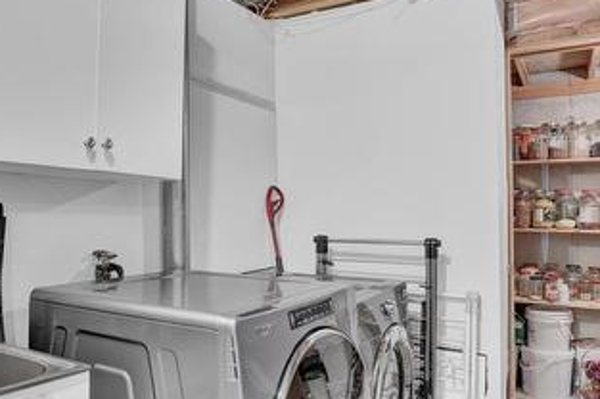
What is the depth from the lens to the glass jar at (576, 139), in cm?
365.2
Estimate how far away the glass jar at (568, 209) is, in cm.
368.9
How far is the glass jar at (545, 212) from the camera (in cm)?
369.1
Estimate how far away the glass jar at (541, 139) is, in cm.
373.2
